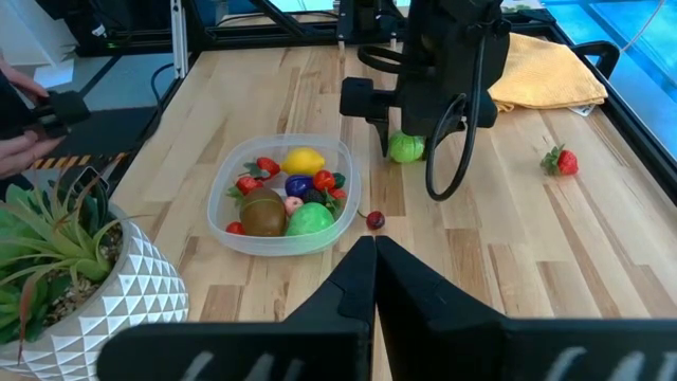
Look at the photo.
**Question:** If paper is unrolled rightward across the image from beyond both, which of the green ball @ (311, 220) or the strawberry @ (557, 163) vanishes under it first?
**Answer:** the green ball

**Question:** From the camera's view, the space between the green ball and the strawberry @ (557, 163) lies on which side of the strawberry @ (557, 163), right or left?
**Answer:** left

